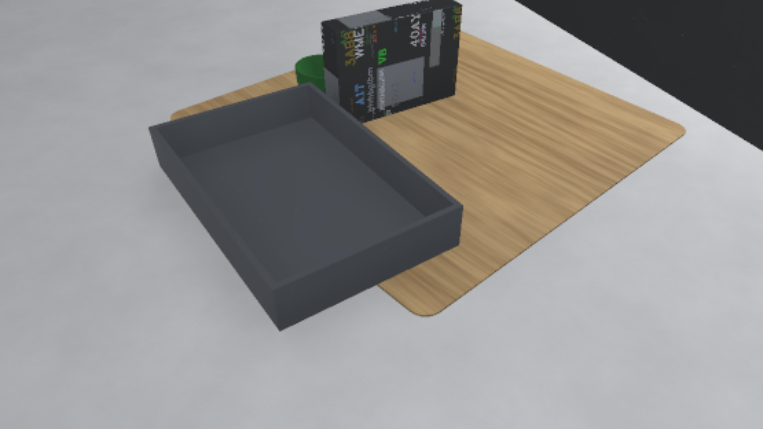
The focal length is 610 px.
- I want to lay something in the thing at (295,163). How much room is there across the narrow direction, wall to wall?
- 13.0 cm
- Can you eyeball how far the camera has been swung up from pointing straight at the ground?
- 51°
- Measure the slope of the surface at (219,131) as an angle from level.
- 90°
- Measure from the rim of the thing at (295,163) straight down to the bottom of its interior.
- 3.1 cm
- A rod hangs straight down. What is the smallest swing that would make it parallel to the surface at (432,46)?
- 0°
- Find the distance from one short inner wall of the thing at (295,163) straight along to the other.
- 20.0 cm
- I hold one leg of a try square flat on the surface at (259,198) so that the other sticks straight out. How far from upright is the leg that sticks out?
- 0°
